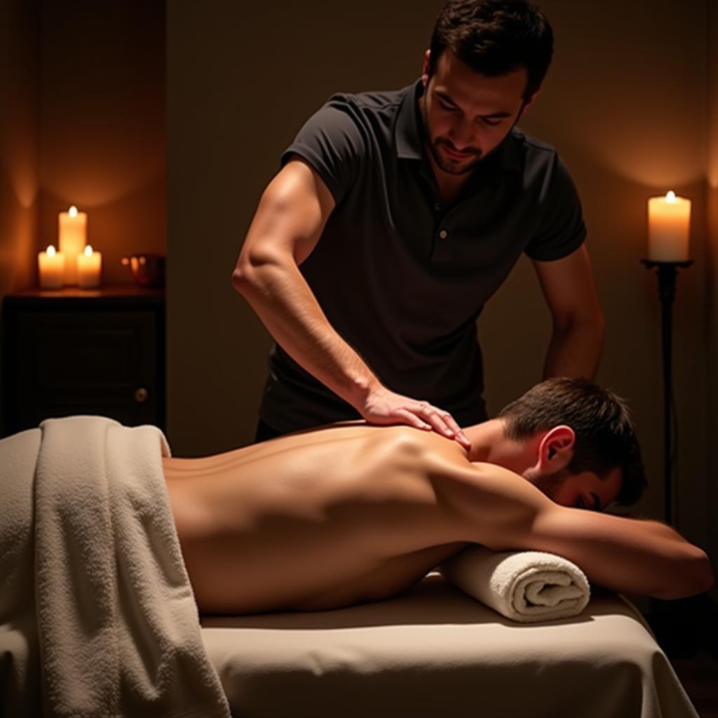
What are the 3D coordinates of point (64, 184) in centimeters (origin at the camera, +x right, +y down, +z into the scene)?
(-99, -58, 408)

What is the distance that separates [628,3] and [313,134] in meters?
1.81

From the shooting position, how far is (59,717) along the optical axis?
159 cm

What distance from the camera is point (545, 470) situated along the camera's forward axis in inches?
79.3

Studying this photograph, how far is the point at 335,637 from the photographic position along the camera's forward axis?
1738mm

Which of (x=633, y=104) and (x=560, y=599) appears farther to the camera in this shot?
(x=633, y=104)

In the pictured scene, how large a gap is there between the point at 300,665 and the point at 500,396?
2.16 meters

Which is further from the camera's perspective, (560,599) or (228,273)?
(228,273)

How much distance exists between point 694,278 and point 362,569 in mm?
2181

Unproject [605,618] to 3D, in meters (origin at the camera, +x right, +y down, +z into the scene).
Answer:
(0.37, 0.39, 1.83)

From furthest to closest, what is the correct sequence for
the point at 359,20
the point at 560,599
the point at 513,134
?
the point at 359,20 > the point at 513,134 > the point at 560,599

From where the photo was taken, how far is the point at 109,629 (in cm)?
166

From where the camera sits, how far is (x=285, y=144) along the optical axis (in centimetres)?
366

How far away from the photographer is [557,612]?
1.82m

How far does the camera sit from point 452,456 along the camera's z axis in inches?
75.1

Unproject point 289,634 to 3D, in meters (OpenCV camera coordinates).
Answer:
(-0.10, 0.40, 1.75)

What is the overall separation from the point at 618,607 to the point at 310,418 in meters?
0.76

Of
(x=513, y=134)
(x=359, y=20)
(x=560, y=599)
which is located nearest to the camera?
(x=560, y=599)

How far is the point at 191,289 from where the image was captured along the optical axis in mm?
3684

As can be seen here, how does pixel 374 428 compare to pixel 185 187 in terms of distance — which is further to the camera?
pixel 185 187

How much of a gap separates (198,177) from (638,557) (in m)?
2.17

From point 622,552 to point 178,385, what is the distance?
208 cm

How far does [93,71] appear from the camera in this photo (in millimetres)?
4074
